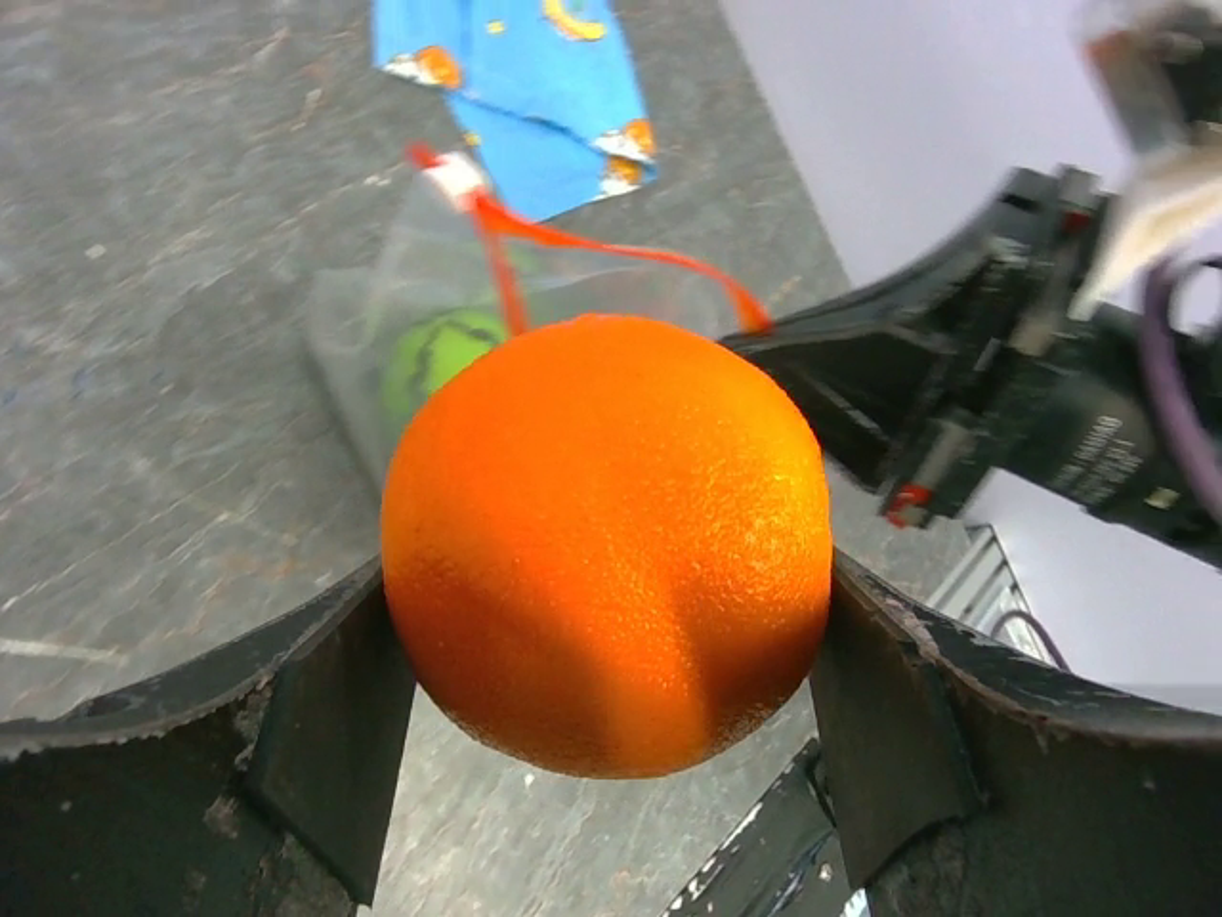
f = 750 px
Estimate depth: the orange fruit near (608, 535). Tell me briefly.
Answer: Measured from the camera, the orange fruit near (608, 535) is 10.2 cm away.
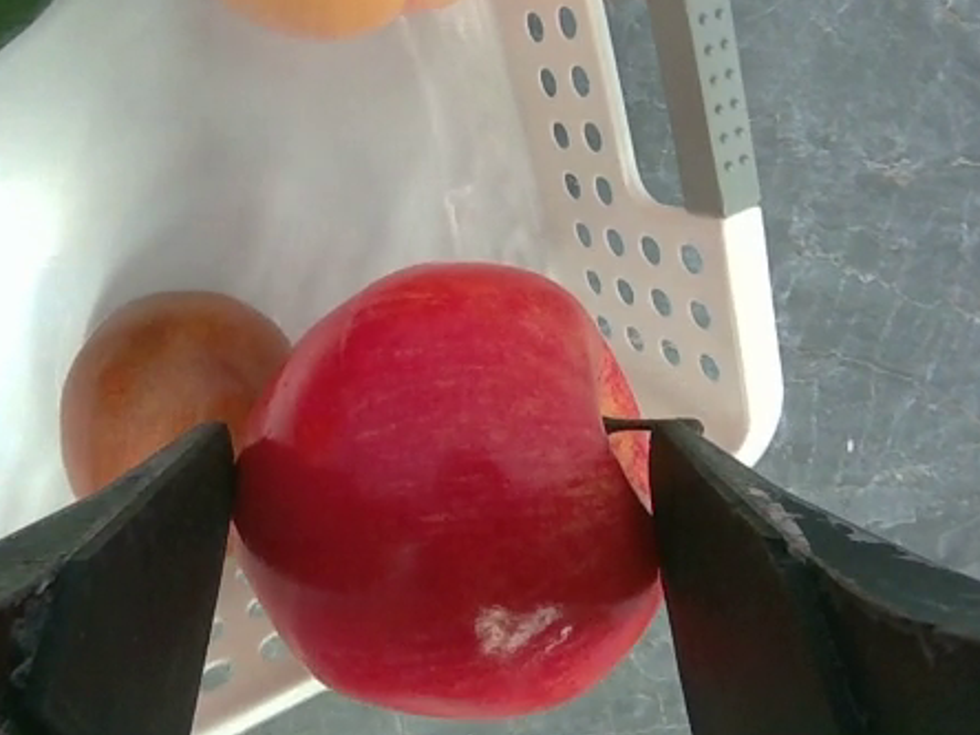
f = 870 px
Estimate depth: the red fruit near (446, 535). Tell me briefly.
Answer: Measured from the camera, the red fruit near (446, 535) is 12.3 cm away.
